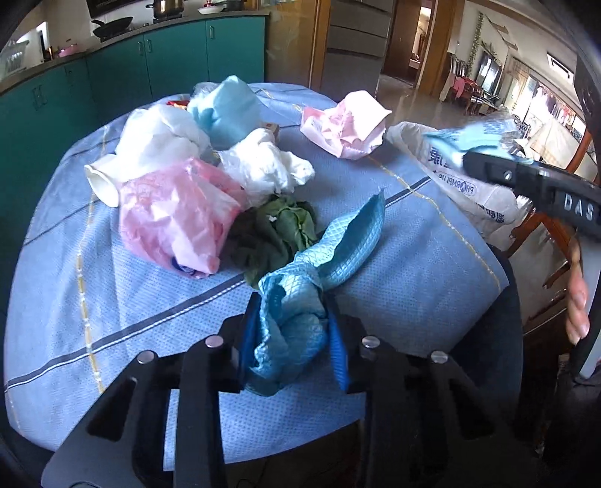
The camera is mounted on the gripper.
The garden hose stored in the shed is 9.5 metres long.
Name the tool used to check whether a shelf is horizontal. A spirit level
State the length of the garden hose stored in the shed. The garden hose is 9.5 metres long.
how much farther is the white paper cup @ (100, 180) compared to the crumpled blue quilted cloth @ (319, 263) The depth of the white paper cup @ (100, 180) exceeds that of the crumpled blue quilted cloth @ (319, 263) by 2.2 cm.
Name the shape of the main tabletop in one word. Round
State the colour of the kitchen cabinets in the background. Teal green
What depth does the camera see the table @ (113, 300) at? The table @ (113, 300) sits 12.6 cm from the camera.
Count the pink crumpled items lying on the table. Two items
